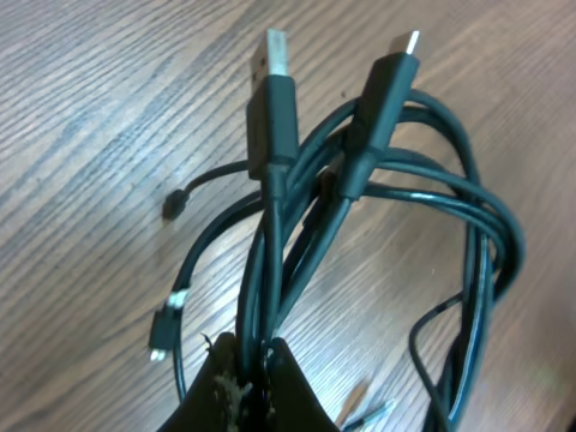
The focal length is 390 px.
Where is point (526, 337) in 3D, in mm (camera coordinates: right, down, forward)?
(226, 116, 385)

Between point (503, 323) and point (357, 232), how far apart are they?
17.8 centimetres

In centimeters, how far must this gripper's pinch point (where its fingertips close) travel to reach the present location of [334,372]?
23.2

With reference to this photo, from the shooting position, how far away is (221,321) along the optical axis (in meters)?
0.272

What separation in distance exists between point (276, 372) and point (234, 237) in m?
0.209

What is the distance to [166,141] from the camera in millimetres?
261

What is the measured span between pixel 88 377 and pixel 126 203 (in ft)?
0.374

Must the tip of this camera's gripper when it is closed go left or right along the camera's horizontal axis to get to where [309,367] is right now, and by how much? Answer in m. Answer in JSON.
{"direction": "right", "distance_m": 0.024}

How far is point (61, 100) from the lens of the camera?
237mm

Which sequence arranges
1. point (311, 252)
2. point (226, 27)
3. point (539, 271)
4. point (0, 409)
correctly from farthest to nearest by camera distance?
1. point (539, 271)
2. point (226, 27)
3. point (0, 409)
4. point (311, 252)

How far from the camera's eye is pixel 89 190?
242mm

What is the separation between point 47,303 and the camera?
0.231 meters

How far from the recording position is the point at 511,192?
1.251ft

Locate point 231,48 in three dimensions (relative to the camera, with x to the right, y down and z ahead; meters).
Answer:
(-0.042, -0.121, 0.280)

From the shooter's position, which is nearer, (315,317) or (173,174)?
(173,174)

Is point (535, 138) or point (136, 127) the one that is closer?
point (136, 127)

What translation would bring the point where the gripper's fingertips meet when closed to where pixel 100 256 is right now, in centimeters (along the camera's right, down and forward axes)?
(-11.3, -0.8, 14.8)

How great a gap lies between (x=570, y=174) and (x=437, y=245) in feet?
0.603

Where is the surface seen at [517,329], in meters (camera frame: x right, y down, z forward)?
(0.216, 0.107, 0.381)

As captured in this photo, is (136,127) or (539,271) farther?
(539,271)

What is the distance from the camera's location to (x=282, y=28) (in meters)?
0.295

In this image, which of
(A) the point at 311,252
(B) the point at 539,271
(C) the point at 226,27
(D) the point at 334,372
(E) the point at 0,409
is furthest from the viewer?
(B) the point at 539,271

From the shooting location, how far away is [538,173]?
396 millimetres

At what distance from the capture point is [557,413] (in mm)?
398

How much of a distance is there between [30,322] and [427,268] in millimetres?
301

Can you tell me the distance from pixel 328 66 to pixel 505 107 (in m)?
0.188

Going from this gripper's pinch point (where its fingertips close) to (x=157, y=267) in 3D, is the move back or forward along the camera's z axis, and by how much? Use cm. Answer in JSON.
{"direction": "forward", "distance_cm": 16.2}
